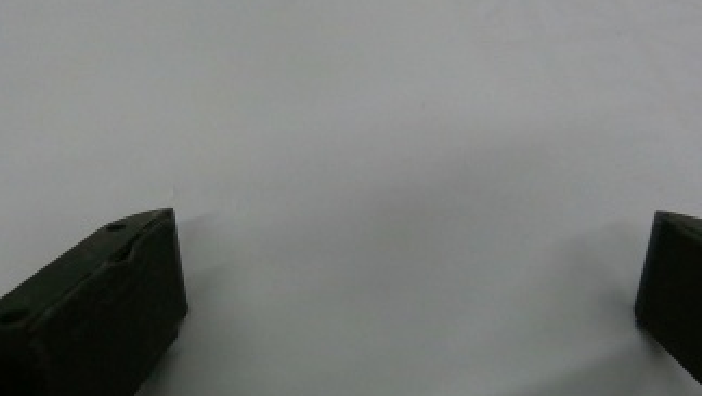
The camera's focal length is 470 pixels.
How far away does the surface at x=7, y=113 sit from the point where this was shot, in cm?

~15.2 centimetres

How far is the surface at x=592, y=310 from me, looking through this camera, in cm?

~12.3 centimetres

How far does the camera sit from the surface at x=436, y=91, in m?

~0.155 metres

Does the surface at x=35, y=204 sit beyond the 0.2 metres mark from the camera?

Nope

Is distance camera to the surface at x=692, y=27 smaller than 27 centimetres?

Yep

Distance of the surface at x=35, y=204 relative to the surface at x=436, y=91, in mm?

~126 millimetres

